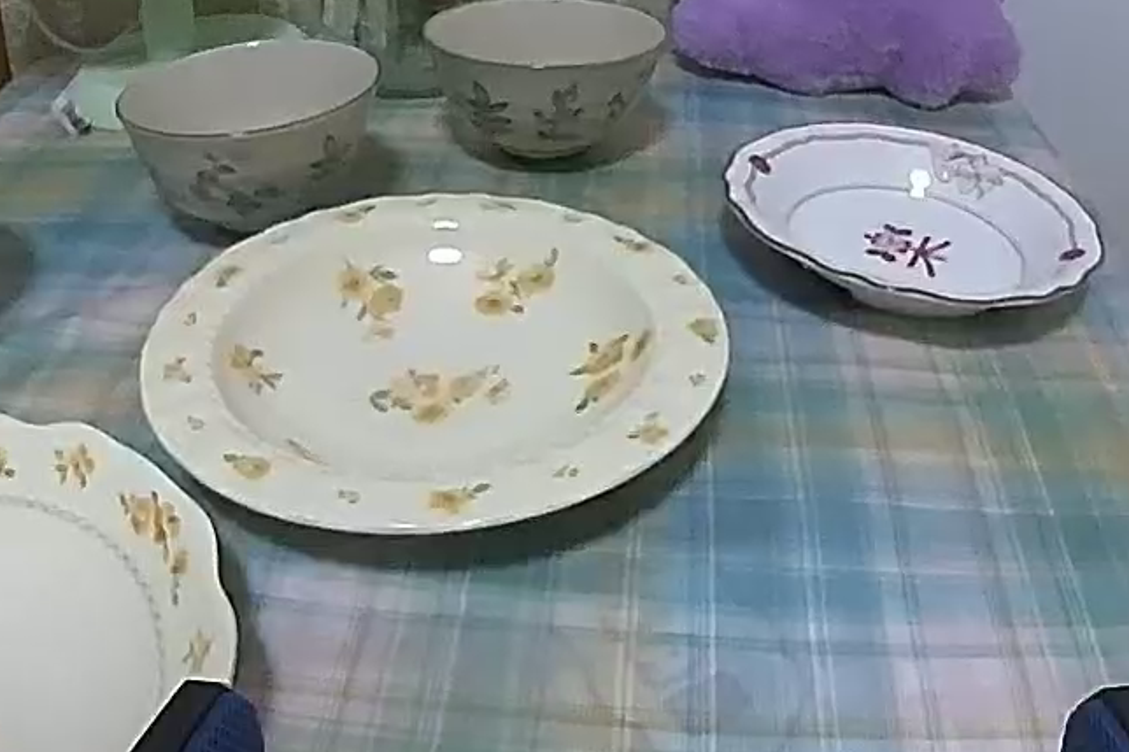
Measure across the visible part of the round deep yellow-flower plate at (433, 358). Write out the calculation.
Actual size ≈ 19.7 cm
Edges: (139, 384), (732, 344)
Size in the image = sqrt((732 - 139)^2 + (384 - 344)^2) = 594 px
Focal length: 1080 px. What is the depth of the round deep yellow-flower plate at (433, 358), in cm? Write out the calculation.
Depth = focal length * actual size / size in the image = 1080 * 19.7 / 594 = 35.8 cm
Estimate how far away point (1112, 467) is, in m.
0.37
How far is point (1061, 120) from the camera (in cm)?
75.2
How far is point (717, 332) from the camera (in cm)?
36.6
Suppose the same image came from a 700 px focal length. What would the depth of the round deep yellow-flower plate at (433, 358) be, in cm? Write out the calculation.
Depth = focal length * actual size / size in the image = 700 * 19.7 / 594 = 23.2 cm
